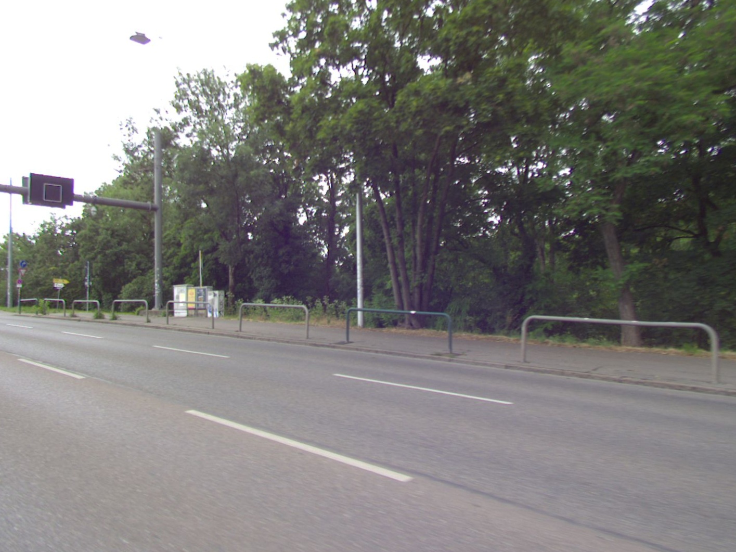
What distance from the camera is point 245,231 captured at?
113ft

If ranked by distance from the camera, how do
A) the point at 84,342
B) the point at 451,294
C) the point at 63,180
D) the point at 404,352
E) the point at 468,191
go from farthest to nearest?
the point at 451,294 → the point at 63,180 → the point at 468,191 → the point at 84,342 → the point at 404,352

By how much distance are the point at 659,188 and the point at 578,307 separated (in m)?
13.8

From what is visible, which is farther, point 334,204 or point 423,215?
point 334,204

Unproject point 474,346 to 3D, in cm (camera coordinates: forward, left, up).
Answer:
(1282, -253, -164)

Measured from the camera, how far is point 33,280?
43.3m

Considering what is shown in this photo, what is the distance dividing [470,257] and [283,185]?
668 inches

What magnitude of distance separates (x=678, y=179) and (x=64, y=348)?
664 inches

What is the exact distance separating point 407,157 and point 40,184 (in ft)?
50.7

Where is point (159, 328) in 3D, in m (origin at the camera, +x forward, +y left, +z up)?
(18.30, 7.58, -1.87)

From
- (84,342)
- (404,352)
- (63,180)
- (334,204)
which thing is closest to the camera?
(404,352)

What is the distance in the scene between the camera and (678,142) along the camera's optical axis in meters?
10.3

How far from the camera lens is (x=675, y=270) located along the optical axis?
1488 cm

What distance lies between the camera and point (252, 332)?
16.6m

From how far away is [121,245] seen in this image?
41680 millimetres

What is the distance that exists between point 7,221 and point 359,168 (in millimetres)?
46347

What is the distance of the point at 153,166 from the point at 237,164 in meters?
7.09

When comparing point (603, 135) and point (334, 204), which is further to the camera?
point (334, 204)

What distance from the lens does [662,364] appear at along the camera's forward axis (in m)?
10.1

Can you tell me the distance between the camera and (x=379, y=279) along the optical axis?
3059cm

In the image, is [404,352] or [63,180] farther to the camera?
[63,180]

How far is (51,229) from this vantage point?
4767 cm

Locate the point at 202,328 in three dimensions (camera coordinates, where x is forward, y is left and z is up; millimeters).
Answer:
(18100, 5923, -1821)
